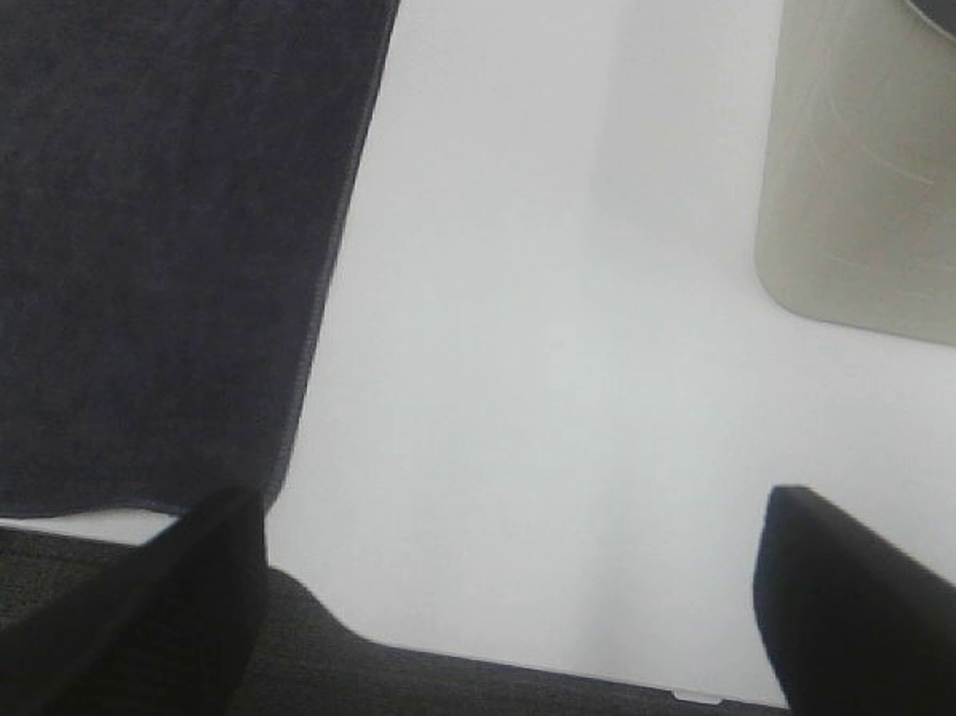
**Relative to the gripper, how far over to the left or right is the towel at [159, 254]?**
170 millimetres to the left

**What depth would a depth sensor at the camera report for the towel at [159, 254]?**
about 402 millimetres

